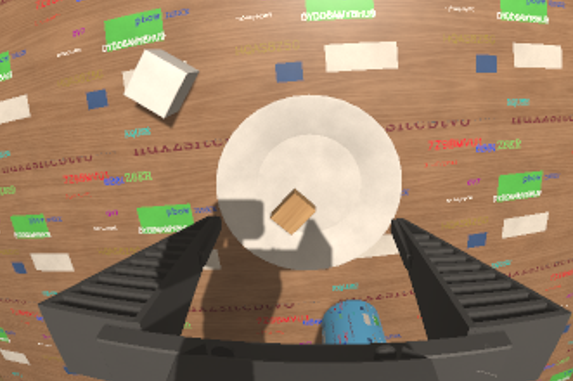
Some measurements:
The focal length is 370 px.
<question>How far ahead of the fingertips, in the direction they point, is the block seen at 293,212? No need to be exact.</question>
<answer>21 cm forward.</answer>
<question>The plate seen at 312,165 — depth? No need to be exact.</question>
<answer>Depth: 38 cm.</answer>
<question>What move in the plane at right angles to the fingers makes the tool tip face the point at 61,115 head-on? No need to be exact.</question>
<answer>Move the gripper 28 cm to the left and 1 cm up.</answer>
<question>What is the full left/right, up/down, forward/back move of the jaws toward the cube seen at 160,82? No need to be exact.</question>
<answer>I'd say 13 cm to the left, 5 cm up and 18 cm forward.</answer>
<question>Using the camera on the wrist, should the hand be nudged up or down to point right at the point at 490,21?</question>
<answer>Move up in the image.</answer>
